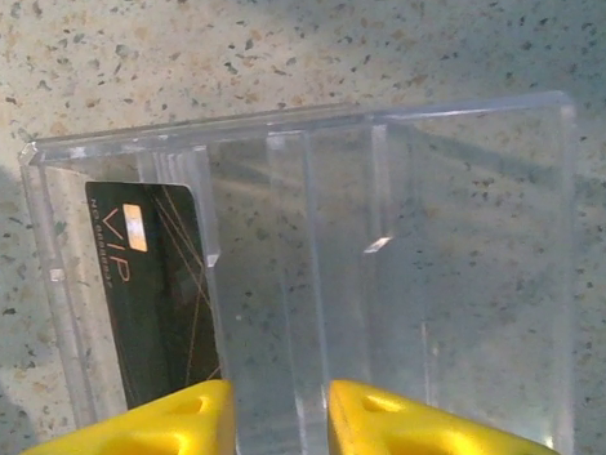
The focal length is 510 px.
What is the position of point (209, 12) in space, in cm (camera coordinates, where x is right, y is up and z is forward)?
(-2.6, 5.9, 13.6)

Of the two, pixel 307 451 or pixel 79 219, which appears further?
pixel 307 451

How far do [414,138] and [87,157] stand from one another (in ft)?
0.31

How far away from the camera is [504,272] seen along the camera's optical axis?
16.7 centimetres

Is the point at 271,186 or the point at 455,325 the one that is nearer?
the point at 271,186

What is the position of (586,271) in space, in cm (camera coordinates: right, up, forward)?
(9.4, -1.5, 17.3)

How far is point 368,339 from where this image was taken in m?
0.16

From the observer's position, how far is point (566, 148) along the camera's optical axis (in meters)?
0.16

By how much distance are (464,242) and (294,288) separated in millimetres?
56

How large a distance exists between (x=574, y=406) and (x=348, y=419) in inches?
5.68

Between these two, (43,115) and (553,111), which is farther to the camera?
(553,111)

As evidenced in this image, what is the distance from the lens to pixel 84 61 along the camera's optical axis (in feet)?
0.43

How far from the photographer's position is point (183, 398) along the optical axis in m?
0.08

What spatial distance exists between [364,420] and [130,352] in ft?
0.26

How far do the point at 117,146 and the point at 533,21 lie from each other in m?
0.13

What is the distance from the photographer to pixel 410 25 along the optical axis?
0.15 meters

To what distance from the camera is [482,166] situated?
0.16 metres

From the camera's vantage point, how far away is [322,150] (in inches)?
5.86

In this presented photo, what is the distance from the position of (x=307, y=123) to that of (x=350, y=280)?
0.05 meters

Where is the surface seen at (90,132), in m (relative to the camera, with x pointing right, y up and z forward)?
(-0.059, 0.027, 0.137)

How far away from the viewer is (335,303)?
15.9cm
